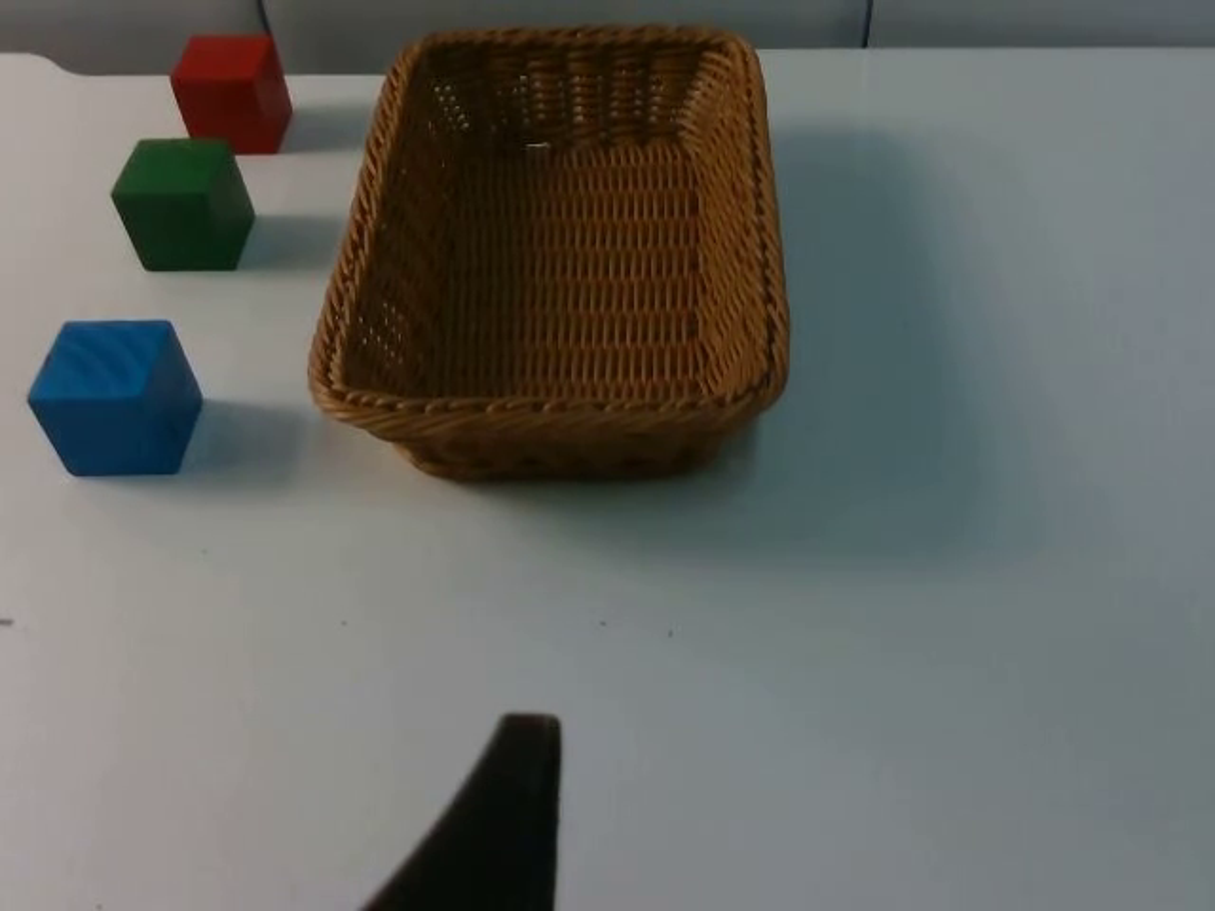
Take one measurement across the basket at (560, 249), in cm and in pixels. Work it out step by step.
Real size ~ 20.1 cm
Opposite edges: (336, 257), (782, 249)
Size in the image = sqrt((782 - 336)**2 + (257 - 249)**2) = 446 px
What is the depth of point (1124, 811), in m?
0.408
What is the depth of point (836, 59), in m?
0.749
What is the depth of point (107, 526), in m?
0.513
